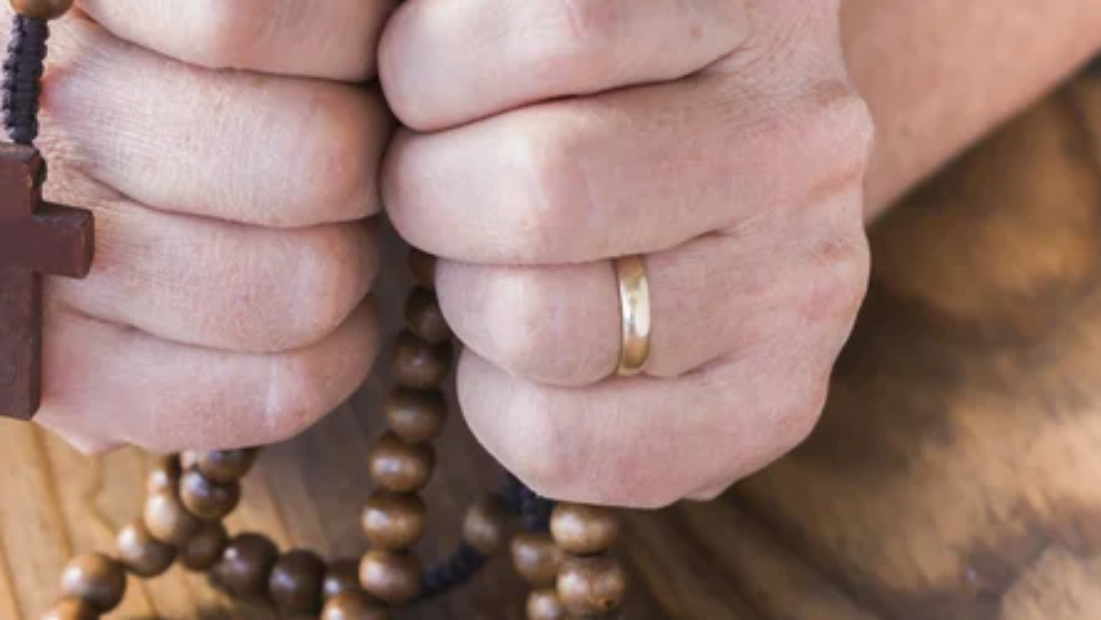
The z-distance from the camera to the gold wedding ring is 38.8 centimeters.
